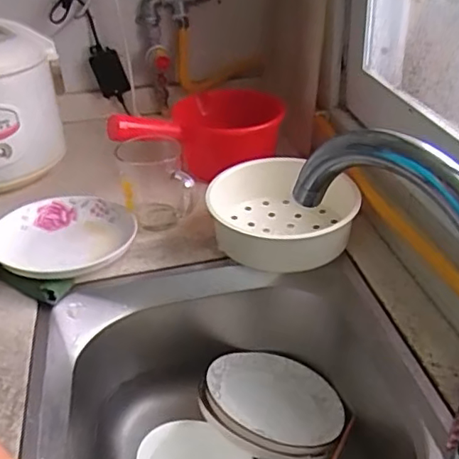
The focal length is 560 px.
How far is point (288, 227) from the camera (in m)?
0.697
